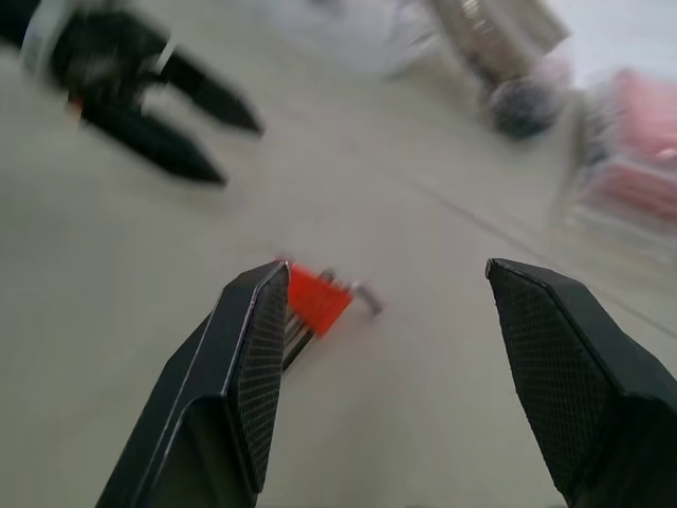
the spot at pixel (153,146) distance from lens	25 cm
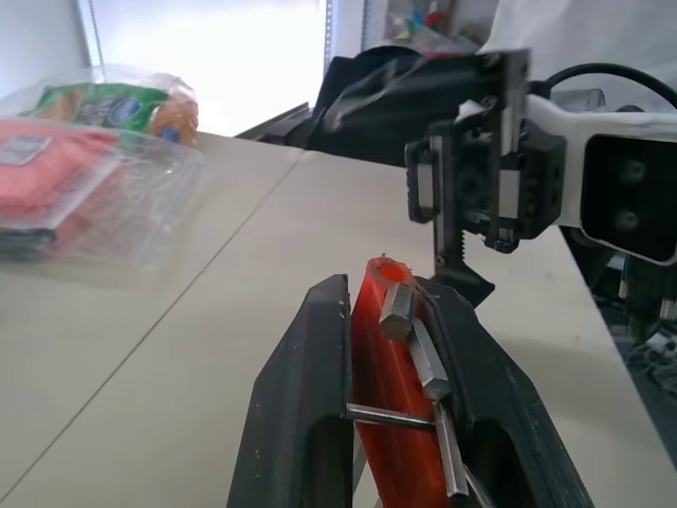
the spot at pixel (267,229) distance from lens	48 cm
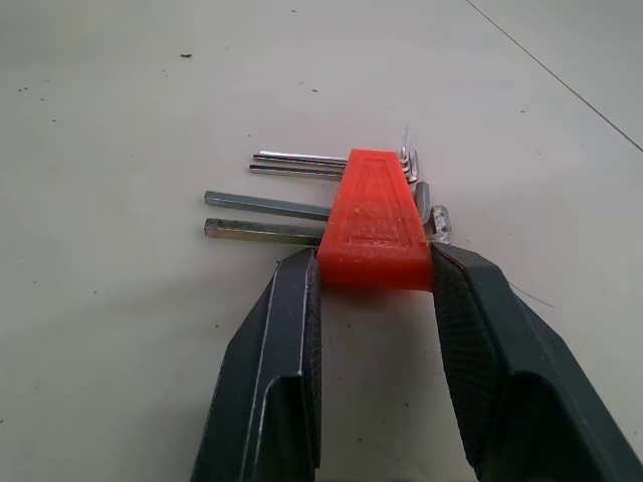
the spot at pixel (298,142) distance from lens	14 cm
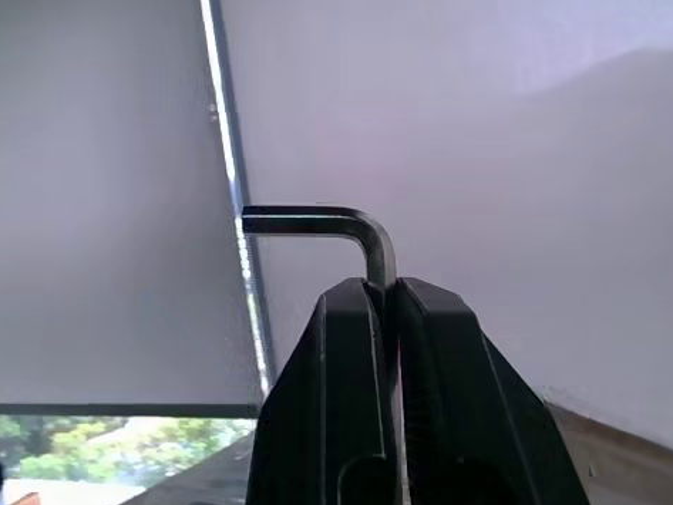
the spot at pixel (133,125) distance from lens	82 cm
